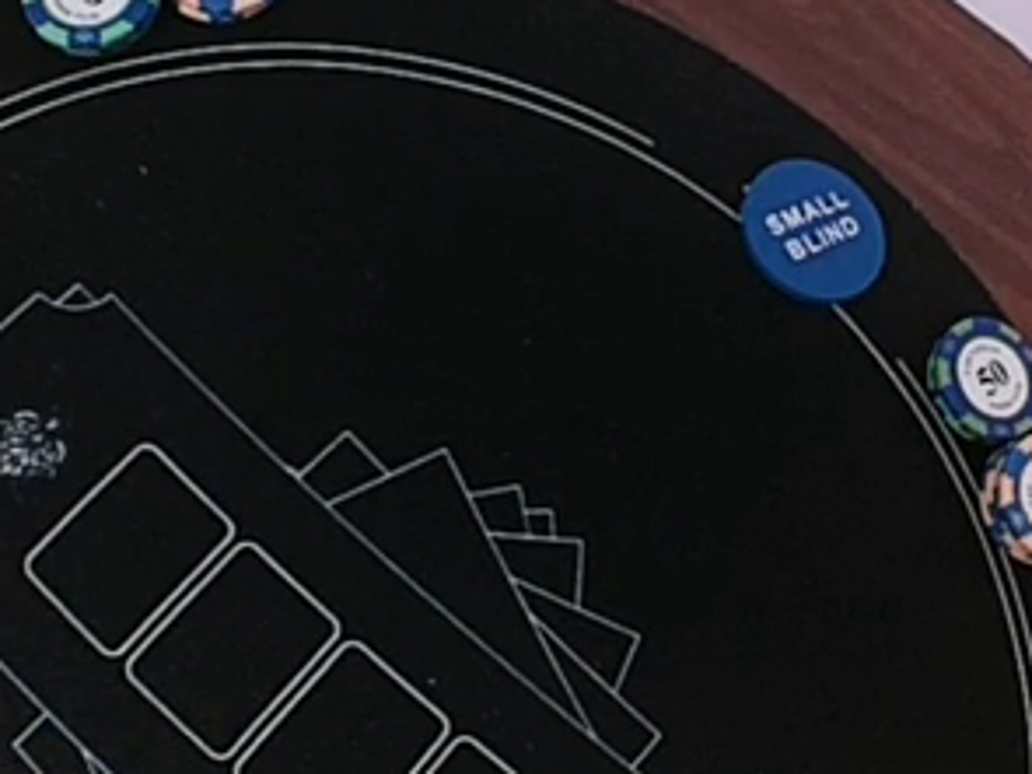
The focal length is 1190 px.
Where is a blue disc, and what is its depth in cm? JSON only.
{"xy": [813, 229], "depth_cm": 36.4}
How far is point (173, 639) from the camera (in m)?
0.258
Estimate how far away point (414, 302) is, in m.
0.314
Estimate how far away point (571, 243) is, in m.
0.337
